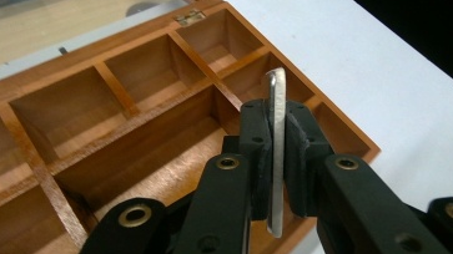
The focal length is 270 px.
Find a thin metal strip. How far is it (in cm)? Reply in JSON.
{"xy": [276, 152], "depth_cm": 9.8}
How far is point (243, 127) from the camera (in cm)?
9.5
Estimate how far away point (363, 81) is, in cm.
31.4
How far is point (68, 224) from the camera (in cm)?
14.9
